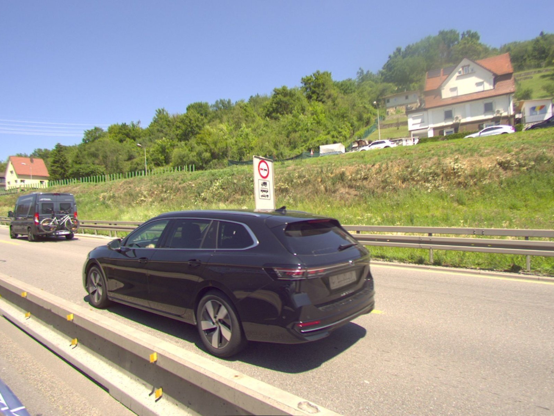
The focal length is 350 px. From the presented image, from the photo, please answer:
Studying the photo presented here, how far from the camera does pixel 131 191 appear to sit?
1745 inches

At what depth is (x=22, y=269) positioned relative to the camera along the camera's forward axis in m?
8.81

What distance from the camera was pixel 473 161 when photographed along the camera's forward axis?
26.2 meters

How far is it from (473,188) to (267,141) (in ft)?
137

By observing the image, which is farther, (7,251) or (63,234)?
(63,234)

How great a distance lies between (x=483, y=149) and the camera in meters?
27.6

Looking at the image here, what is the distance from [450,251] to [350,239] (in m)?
0.93

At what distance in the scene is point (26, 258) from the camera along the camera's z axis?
1122 cm

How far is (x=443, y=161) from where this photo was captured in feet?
92.4

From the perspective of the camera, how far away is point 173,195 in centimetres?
3894

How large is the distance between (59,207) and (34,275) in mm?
10168

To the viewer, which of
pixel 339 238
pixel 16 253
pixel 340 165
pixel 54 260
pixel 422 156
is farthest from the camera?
pixel 340 165

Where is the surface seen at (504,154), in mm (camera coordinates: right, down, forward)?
(16543, -3826, 25848)

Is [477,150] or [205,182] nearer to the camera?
[477,150]

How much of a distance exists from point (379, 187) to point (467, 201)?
22.2ft

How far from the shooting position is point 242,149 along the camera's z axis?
64638 mm

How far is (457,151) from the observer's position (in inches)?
1129

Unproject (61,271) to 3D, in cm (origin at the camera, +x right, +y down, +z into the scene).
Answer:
(-543, 155, 850)

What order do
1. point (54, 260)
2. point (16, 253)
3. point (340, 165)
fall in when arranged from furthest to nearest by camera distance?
point (340, 165) > point (16, 253) > point (54, 260)

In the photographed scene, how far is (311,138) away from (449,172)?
121ft

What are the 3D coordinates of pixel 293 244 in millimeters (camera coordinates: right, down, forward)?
(221, 483, 4724)

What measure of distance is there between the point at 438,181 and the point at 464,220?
27.9 feet

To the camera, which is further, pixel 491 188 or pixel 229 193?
pixel 229 193
